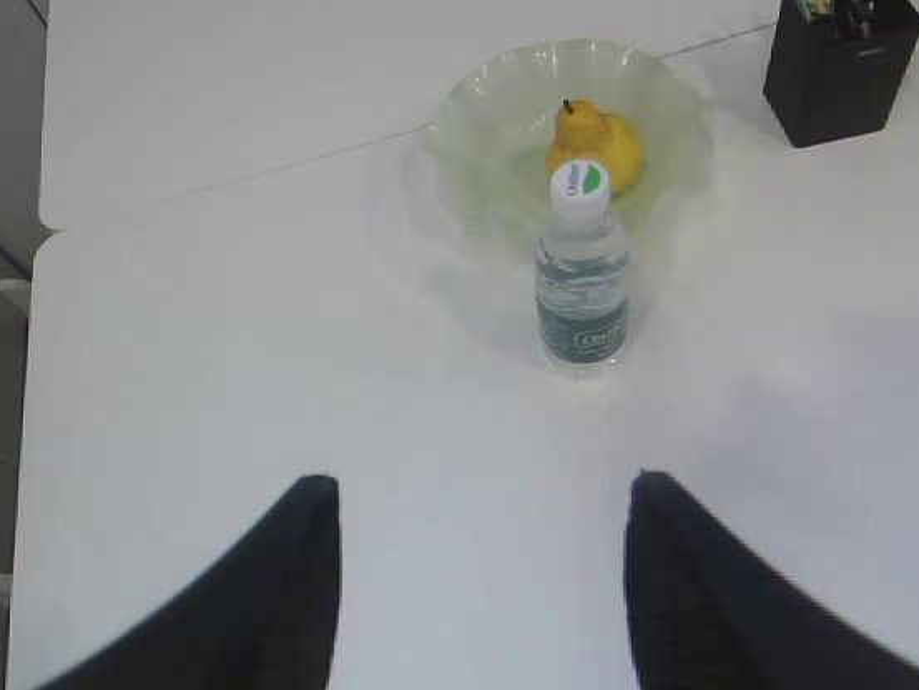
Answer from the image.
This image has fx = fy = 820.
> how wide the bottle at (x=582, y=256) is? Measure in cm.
Approximately 5.4 centimeters.
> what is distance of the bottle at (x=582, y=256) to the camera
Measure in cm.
Approximately 46.3 centimeters.
